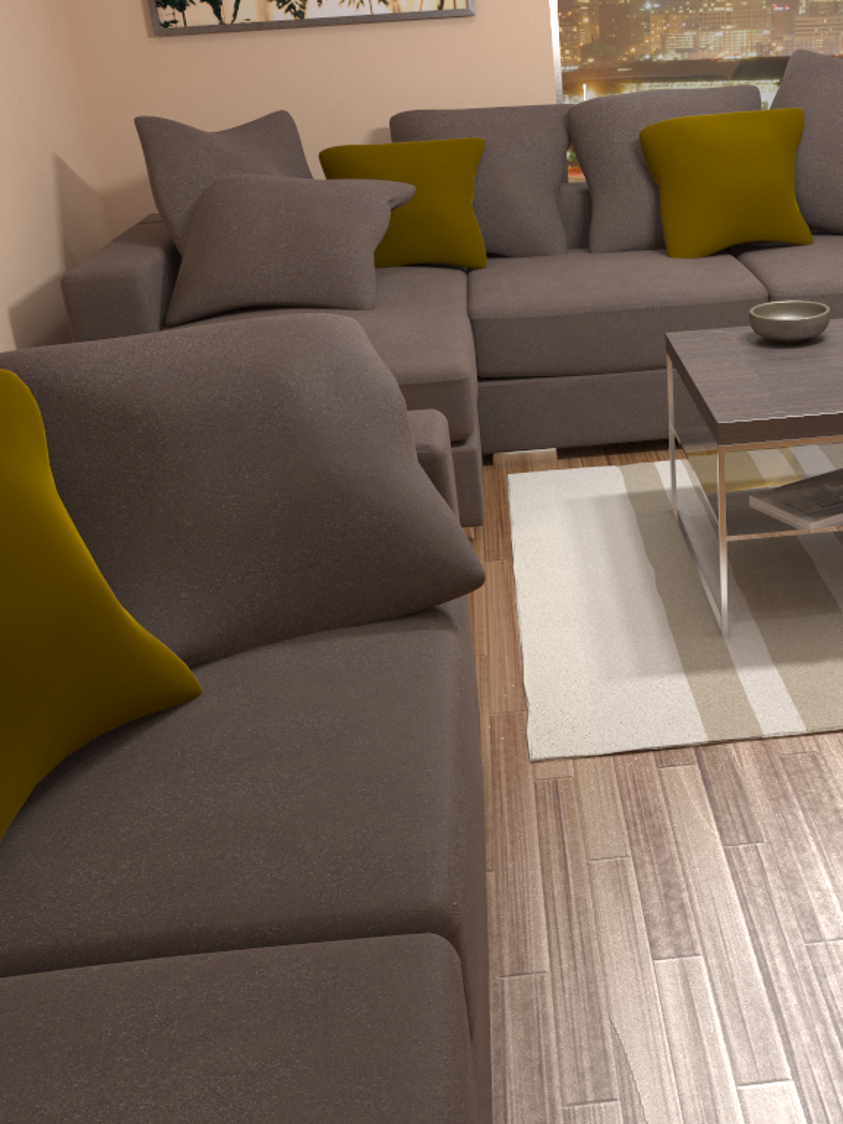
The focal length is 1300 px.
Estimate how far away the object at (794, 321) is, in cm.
359.0
